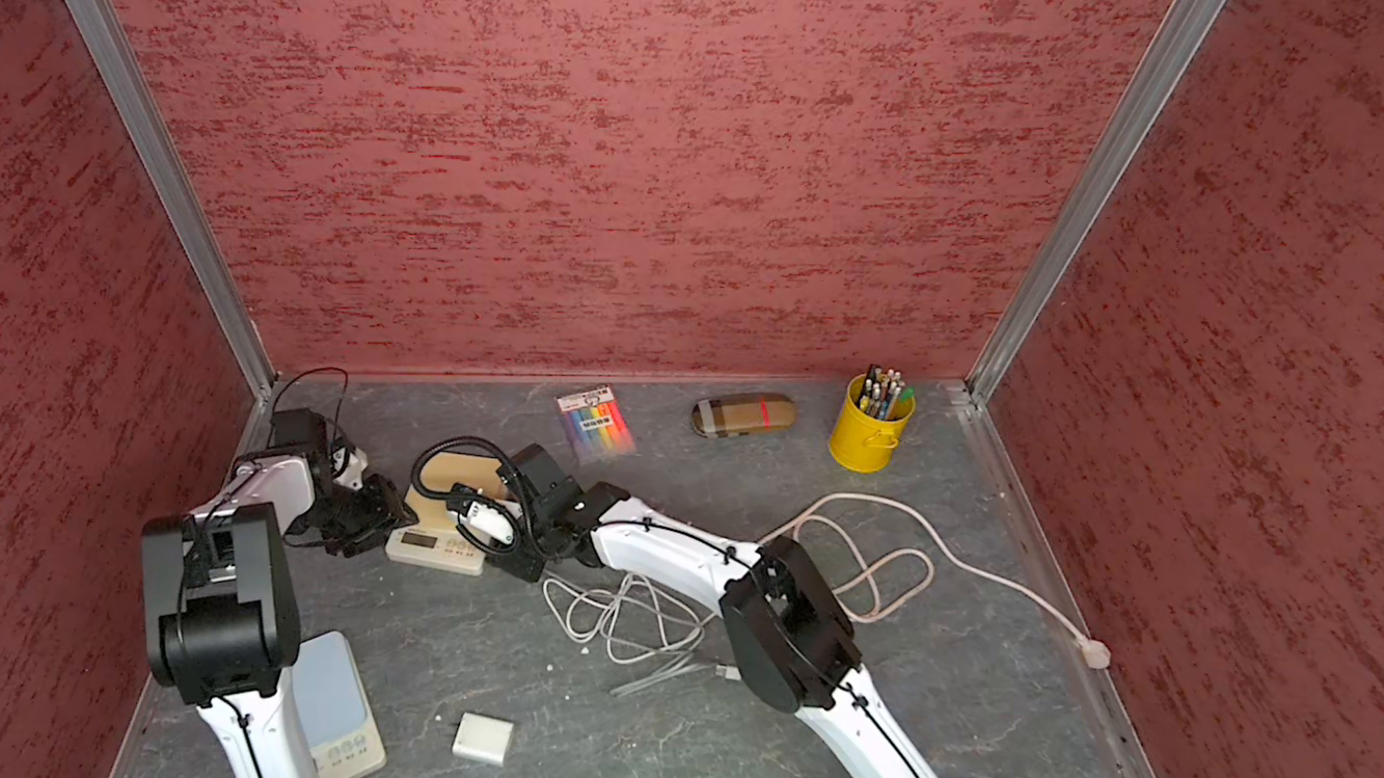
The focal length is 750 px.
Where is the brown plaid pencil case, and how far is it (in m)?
(713, 416), 1.147 m
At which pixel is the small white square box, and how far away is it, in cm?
(481, 736), 85.4 cm
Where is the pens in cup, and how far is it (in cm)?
(885, 387), 98.6 cm
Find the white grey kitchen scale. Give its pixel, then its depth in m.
(346, 720), 0.868 m
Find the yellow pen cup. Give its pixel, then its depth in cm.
(864, 441), 107.1 cm
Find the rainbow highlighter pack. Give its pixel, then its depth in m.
(597, 423), 1.151 m
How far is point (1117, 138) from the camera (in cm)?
92.1
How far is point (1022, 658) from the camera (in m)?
0.94
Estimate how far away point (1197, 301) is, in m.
0.83
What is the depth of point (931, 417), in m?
1.20
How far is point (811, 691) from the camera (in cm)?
63.0
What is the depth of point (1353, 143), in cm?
67.2
